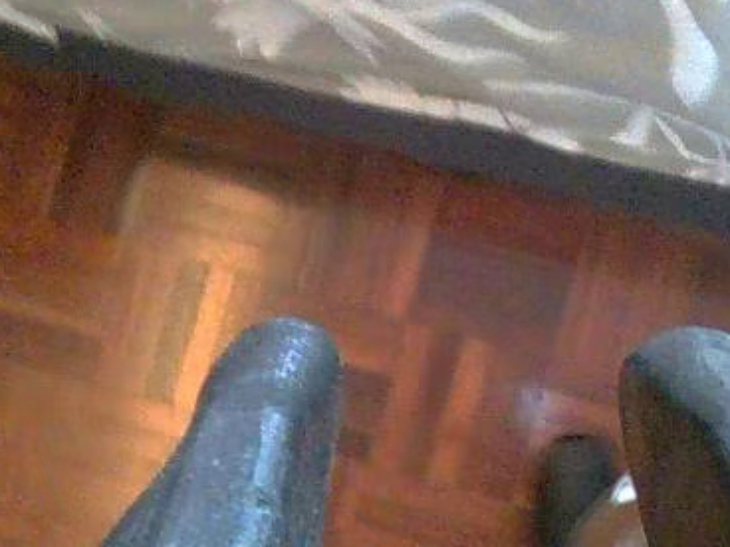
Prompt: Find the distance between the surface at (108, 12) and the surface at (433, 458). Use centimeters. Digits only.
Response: 42.2

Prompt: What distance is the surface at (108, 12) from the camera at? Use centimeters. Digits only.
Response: 49.3

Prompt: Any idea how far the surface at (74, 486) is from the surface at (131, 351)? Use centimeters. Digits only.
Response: 13.1

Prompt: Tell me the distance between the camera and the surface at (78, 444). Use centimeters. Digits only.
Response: 71.8

